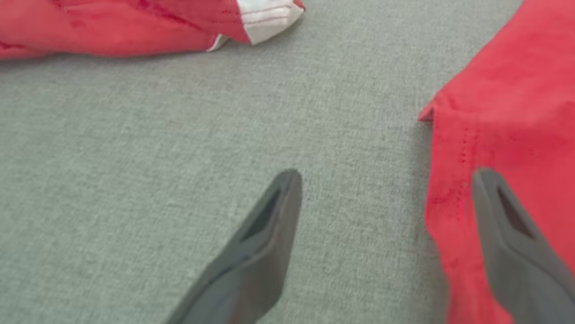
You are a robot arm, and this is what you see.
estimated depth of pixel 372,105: 21.0 cm
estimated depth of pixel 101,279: 16.6 cm
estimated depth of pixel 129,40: 24.0 cm
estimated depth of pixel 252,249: 8.5 cm
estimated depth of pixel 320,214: 17.1 cm
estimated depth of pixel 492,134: 15.9 cm
